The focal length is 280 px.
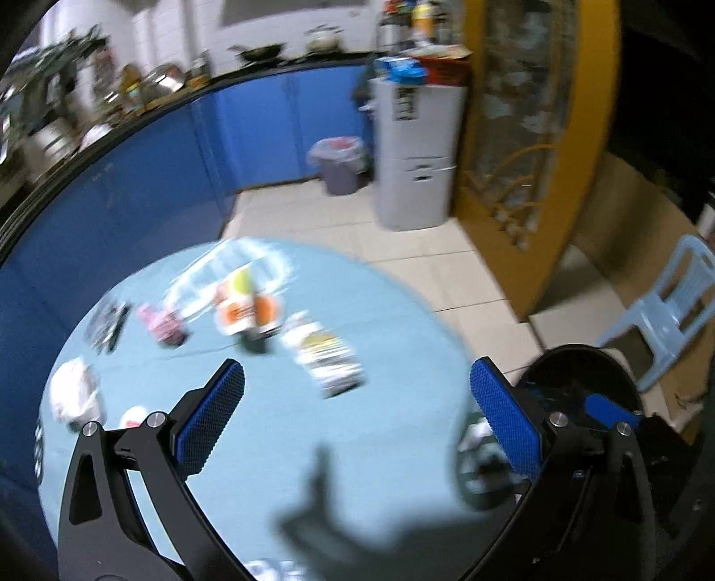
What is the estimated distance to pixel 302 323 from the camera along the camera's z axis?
0.758ft

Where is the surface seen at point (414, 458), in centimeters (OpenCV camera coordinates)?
(4.0, 12.0, 16.3)

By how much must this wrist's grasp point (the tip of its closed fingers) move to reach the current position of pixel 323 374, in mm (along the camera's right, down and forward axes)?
(-24, 29, 63)

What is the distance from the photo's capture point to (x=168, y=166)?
2.612 ft

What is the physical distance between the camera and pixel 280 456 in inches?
6.54

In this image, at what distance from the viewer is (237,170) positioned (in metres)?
1.548

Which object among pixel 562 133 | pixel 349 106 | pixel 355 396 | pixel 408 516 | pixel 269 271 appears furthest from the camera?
pixel 349 106

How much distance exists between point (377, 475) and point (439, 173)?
1.190 metres

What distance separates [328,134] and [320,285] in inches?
59.12

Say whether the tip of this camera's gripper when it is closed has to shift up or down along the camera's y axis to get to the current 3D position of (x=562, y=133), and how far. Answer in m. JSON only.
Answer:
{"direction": "up", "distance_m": 0.453}

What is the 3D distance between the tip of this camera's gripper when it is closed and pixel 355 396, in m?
0.083

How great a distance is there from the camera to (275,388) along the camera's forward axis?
204 mm

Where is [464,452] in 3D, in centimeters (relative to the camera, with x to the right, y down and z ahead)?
(7.8, 11.9, 16.3)

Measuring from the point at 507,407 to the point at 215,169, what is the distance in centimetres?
156.1

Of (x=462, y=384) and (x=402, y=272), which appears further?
(x=402, y=272)

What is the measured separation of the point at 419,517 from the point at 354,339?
15.5 centimetres

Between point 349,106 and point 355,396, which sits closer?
point 355,396

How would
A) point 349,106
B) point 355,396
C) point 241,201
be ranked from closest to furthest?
point 355,396 < point 349,106 < point 241,201

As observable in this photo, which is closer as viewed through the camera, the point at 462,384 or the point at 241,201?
the point at 462,384

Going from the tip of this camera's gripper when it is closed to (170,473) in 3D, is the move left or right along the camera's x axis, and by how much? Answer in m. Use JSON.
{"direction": "left", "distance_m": 0.045}

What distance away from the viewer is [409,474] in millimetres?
156

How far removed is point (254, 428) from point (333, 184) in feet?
4.918

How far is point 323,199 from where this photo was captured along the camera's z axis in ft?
5.027

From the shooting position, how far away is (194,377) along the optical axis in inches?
8.16

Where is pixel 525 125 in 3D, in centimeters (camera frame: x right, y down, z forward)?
(54.1, -51.7, 64.8)

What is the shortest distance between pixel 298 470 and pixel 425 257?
42.97 inches

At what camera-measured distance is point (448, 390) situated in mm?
197
